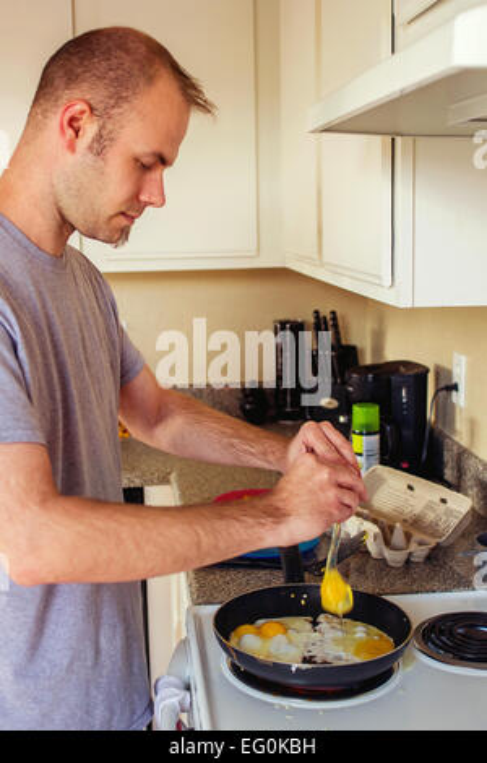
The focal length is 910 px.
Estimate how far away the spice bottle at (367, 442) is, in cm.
207.4
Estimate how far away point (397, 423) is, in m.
2.172
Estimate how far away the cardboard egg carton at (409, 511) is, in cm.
180.1
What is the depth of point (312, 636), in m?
1.343
